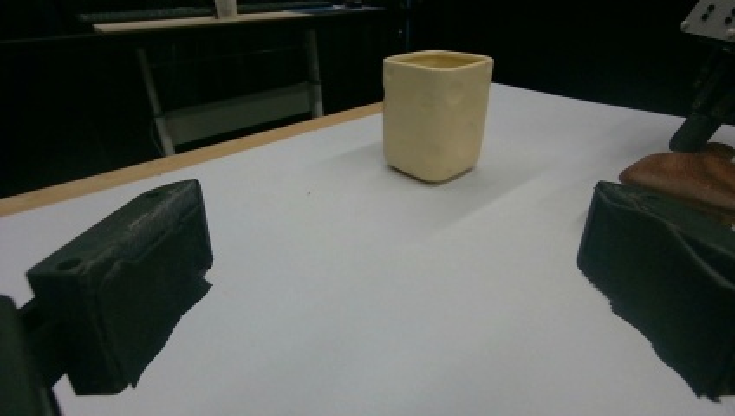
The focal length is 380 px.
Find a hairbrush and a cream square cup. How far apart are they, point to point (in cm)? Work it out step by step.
Hairbrush: pixel (685, 174), depth ≈ 29.5 cm
Cream square cup: pixel (439, 111), depth ≈ 32.5 cm
Difference across the image ≈ 19.8 cm
Depth difference = 32.5 - 29.5 = 3.0 cm
Straight-line distance = √(difference across the image² + depth difference²) = √(19.8² + 3.0²) = 20.0 cm
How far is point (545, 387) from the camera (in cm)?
18.6
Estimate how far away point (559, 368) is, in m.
0.194
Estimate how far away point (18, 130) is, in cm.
137.2
